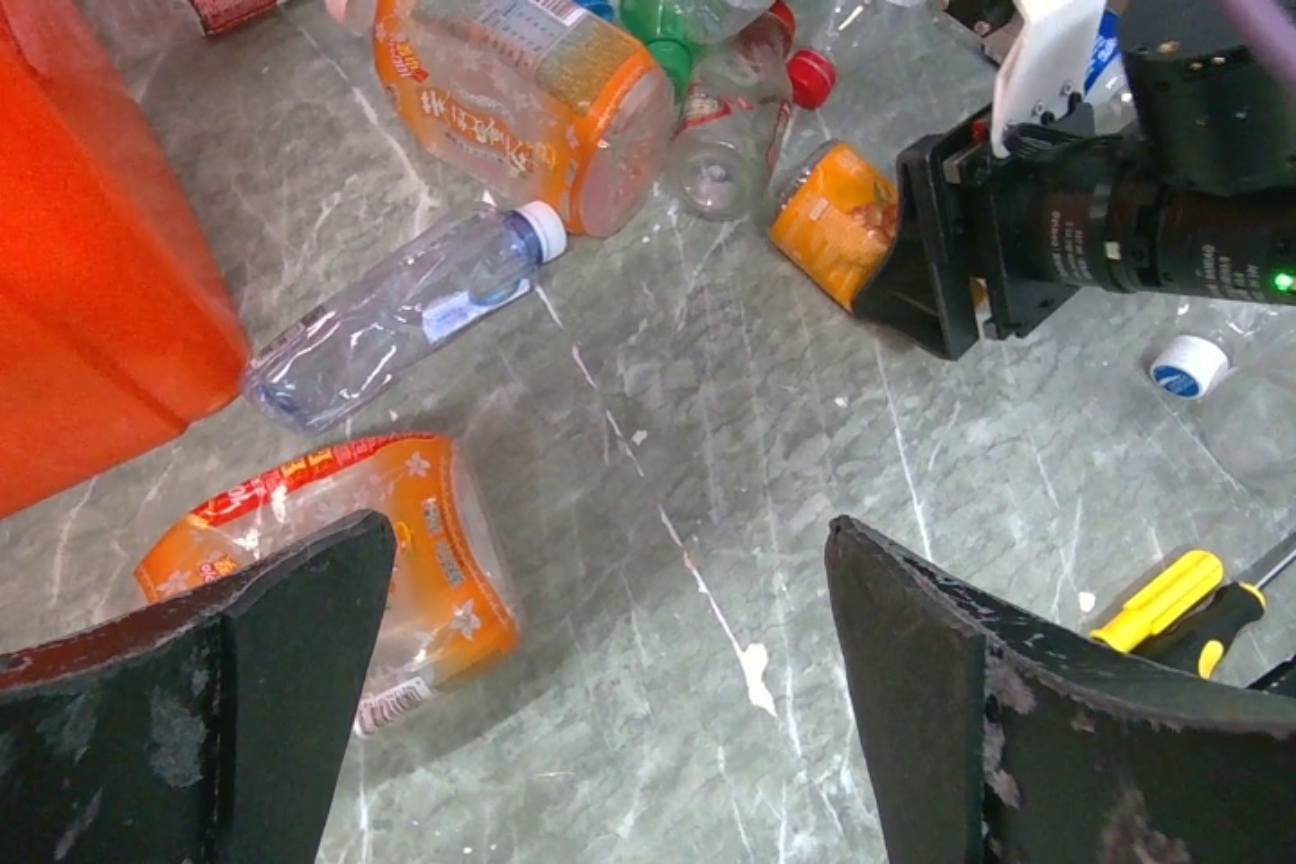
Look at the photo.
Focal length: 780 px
Is the breadth of the bottle at x=463, y=269 smaller than 3 in? (Y/N)

Y.

how long is the thing, the bottle at x=463, y=269
Give it in inches. Number only.

6.9

How far from the yellow-handled screwdriver at x=1188, y=648 is the white cap at x=1188, y=368 (inches)? Number only.

6.0

